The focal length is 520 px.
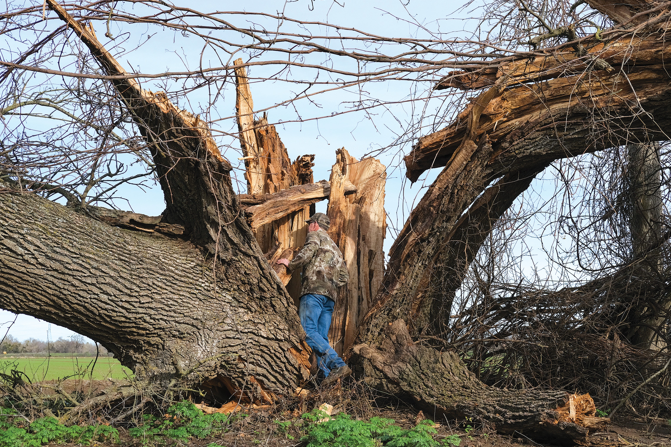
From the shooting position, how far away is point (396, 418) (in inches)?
245

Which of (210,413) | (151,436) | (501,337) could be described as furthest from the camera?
(501,337)

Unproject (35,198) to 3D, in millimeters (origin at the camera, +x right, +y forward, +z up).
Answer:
(-2934, 5119, 245)

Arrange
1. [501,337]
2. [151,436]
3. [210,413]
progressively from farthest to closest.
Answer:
[501,337] > [210,413] > [151,436]

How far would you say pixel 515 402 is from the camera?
18.4 ft

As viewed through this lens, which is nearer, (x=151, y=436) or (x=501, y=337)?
(x=151, y=436)

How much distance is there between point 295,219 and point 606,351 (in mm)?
4788

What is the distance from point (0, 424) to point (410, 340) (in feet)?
15.0

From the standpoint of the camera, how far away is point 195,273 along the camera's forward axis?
232 inches

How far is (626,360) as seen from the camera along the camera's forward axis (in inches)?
263

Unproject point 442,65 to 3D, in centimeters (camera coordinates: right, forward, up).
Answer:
(91, 446, 134)

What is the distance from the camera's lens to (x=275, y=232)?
8306mm

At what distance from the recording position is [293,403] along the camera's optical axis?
258 inches

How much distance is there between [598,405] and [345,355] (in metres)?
3.29

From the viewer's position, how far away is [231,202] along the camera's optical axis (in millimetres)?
6013

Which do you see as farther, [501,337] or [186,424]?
[501,337]

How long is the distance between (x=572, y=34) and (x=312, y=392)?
506cm

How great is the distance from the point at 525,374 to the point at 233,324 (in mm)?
3953

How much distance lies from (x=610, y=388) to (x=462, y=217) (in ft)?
9.48

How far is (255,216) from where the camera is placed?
7.56 meters

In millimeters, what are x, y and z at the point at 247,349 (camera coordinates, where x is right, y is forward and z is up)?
(-1024, 6129, -1470)

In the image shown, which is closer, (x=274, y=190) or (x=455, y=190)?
(x=455, y=190)

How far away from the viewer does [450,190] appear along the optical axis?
6.79m
